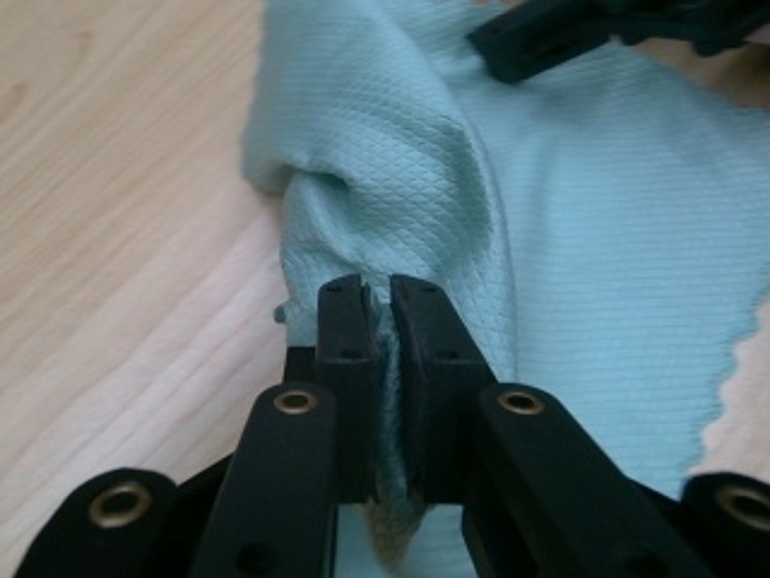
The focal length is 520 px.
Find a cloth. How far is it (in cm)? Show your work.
Location: (581, 193)
Endpoints: (250, 112), (755, 314)
Size in pixels = √((755 - 250)² + (314 - 112)²) = 544 px
Physical size ≈ 17.3 cm
Depth = focal length · physical size / size in pixels = 520 · 17.3 / 544 = 16.5 cm
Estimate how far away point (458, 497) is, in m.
0.08
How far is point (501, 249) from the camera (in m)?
0.12
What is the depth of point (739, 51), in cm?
18.8
